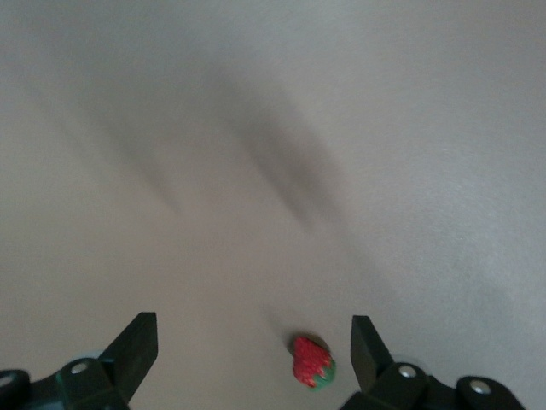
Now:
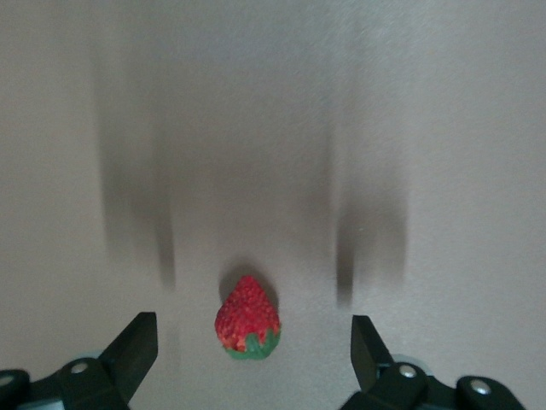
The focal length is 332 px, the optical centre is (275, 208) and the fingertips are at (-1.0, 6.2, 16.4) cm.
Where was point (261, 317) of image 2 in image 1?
[314, 362]
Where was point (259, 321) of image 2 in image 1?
[315, 365]
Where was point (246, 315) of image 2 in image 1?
[306, 365]
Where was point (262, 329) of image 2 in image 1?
[318, 368]
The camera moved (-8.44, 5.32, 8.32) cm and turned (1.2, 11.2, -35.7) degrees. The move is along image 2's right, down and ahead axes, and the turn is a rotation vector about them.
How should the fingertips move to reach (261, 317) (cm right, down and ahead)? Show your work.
In image 1: (314, 362)
Lens distortion: small
Corrected for the turn = (314, 362) rotated by (-1.2, -11.2, 35.7) degrees = (150, 348)
Disparity in x = 150 - 261 = -111 px
Pixels from centre = 150 - 275 = -125 px
Depth = (focal length × move right - pixels from centre × move ahead) / disparity = (332 × (-8.44) - (-125) × 8.32) / (-111) = (-2802.08 - (-1040)) / (-111) = -1762.08 / (-111) = 15.9 cm
Right of the camera = (x - centre x) × depth / focal length = (261 - 275) × 15.9 / 332 = -0.7 cm
Down from the camera = (y - centre y) × depth / focal length = (317 - 208) × 15.9 / 332 = 5.2 cm
Offset = (right, down, depth) - fingertips = (-0.7, 5.2, 15.9) - (-1.0, 6.2, 16.4) = (0.3, -1.0, -0.5) cm
Is that point where the fingertips would close? maybe
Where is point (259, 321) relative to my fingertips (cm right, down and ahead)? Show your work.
In image 1: (315, 365)
Lens distortion: small
Corrected for the turn = (315, 365) rotated by (-1.2, -11.2, 35.7) degrees = (149, 351)
Disparity in x = 149 - 259 = -110 px
Pixels from centre = 149 - 275 = -126 px
Depth = (focal length × move right - pixels from centre × move ahead) / disparity = (332 × (-8.44) - (-126) × 8.32) / (-110) = (-2802.08 - (-1048.32)) / (-110) = -1753.76 / (-110) = 15.9 cm
Right of the camera = (x - centre x) × depth / focal length = (259 - 275) × 15.9 / 332 = -0.8 cm
Down from the camera = (y - centre y) × depth / focal length = (321 - 208) × 15.9 / 332 = 5.4 cm
Offset = (right, down, depth) - fingertips = (-0.8, 5.4, 15.9) - (-1.0, 6.2, 16.4) = (0.2, -0.8, -0.5) cm
Is that point where the fingertips would close? yes
